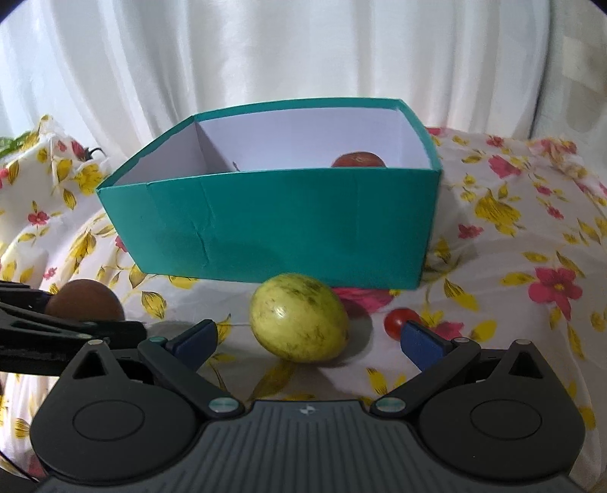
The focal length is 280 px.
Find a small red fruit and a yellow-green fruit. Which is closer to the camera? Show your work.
Small red fruit: at (395, 321), depth ≈ 18.7 cm
Yellow-green fruit: at (298, 319), depth ≈ 15.5 cm
Depths: 15.5 < 18.7
Answer: yellow-green fruit
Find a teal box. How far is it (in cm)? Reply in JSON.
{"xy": [237, 194], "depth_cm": 18.0}
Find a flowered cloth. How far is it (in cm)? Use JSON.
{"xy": [517, 261], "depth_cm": 22.9}
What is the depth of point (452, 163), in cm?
38.2
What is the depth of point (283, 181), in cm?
16.9
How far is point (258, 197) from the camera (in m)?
0.18
